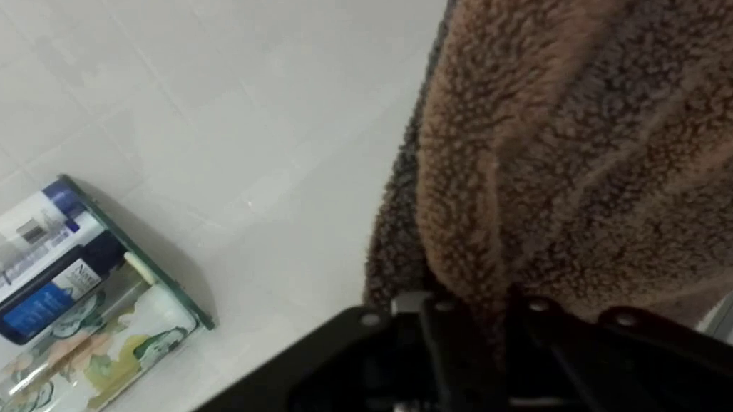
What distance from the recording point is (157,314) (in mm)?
634

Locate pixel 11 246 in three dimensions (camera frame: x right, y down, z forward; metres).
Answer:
(-0.450, 0.051, 0.666)

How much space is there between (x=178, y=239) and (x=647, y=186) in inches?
30.96

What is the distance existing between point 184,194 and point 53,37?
0.268 m

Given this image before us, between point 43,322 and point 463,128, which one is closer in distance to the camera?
point 463,128

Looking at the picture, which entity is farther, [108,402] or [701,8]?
[108,402]

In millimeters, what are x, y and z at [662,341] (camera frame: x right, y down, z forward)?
(63, 29, 110)

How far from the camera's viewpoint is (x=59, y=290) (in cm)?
66.3

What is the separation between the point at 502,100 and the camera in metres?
0.117

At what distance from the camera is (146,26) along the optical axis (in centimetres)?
75.0

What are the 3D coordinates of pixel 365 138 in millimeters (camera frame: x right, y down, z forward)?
(-2, -121, 950)

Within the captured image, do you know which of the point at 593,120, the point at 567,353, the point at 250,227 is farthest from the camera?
the point at 250,227

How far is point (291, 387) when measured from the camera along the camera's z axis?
0.315 ft

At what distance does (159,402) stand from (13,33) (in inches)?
19.08

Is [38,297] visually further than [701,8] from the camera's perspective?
Yes

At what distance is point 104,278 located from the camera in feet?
2.261

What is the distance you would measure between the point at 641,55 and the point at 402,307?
0.263 ft

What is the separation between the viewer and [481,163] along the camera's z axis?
0.397ft

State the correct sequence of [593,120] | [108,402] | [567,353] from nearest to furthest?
[567,353] → [593,120] → [108,402]

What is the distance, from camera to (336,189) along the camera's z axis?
836 mm

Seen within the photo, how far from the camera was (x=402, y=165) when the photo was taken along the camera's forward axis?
130mm

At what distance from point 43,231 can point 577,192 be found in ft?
2.378

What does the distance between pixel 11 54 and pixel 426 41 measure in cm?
68.1
